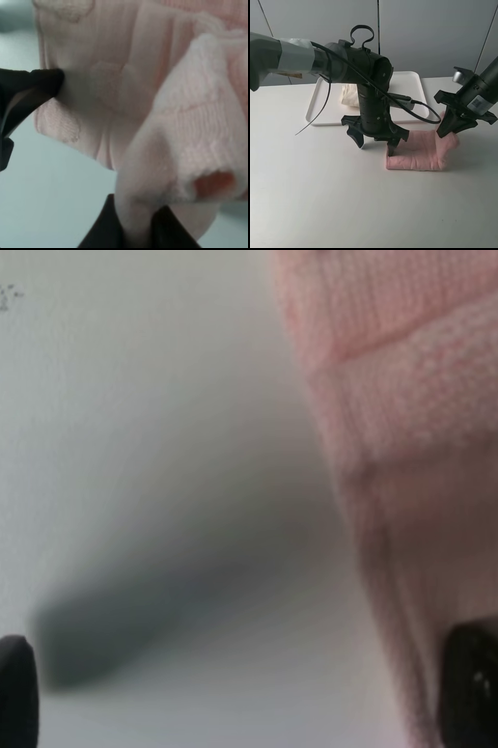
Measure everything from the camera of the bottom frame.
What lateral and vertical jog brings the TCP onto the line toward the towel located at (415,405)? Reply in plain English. That's 3.0 cm right and 5.0 cm up.
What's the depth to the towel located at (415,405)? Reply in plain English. Approximately 10.6 cm.
